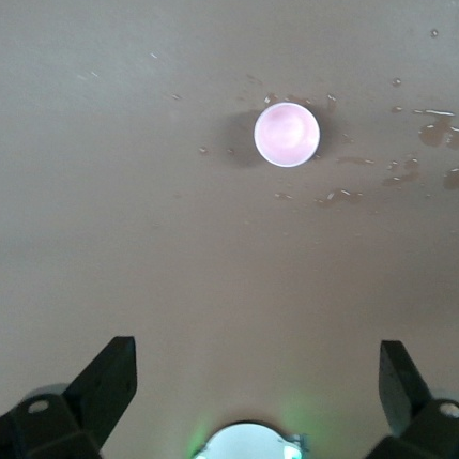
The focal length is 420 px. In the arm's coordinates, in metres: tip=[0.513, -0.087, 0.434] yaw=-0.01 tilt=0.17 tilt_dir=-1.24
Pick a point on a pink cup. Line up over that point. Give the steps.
Pink cup: at (287, 129)
Where the gripper would land: (259, 174)
Error right in the picture ~ 0.037 m
Error up in the picture ~ 0.064 m
Picture right, in the arm's axes = (cos(yaw), sin(yaw)) = (cos(-0.01), sin(-0.01)) = (1.000, -0.010)
Picture up, in the arm's axes = (-sin(yaw), cos(yaw)) = (0.010, 1.000)
Move = error right * picture right + error up * picture up = 0.037 * (1.000, -0.010) + 0.064 * (0.010, 1.000) = (0.038, 0.064) m
Target = tip + move = (0.513, -0.087) + (0.038, 0.064) = (0.551, -0.023) m
Distance to move = sqrt(0.038**2 + 0.064**2) = 0.074 m
Lined up before the move (within 0.02 m)? 0.074 >= 0.02, so no
